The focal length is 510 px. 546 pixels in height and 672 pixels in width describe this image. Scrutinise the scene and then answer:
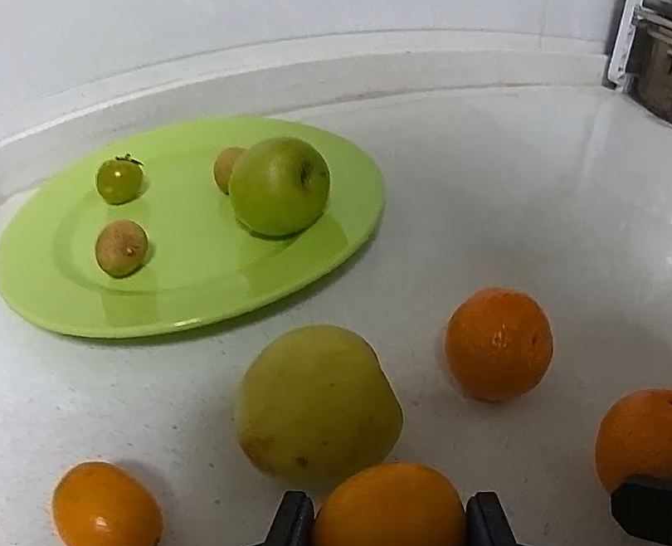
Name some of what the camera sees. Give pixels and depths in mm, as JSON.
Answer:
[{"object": "apple", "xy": [280, 187], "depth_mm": 235}]

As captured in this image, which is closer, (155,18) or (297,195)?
(297,195)

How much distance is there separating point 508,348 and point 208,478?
4.39 inches

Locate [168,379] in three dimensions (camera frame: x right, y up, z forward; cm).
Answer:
(-6.8, -4.0, 19.5)

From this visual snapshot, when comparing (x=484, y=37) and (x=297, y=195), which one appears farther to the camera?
(x=484, y=37)

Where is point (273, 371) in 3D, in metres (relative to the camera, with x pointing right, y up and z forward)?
(-0.018, -0.027, 0.141)

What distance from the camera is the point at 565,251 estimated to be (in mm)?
267

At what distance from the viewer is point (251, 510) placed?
0.490 feet

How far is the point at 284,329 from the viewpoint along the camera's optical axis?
0.709ft

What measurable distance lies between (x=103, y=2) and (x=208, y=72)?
0.11m

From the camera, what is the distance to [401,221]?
0.937ft

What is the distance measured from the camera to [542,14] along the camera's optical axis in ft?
1.68

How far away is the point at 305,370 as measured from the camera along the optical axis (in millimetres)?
139

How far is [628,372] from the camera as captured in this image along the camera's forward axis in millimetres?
195

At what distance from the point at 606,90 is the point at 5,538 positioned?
74.3cm

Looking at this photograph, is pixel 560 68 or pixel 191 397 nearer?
pixel 191 397

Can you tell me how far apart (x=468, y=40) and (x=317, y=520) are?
20.02 inches

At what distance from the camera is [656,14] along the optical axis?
0.49 metres
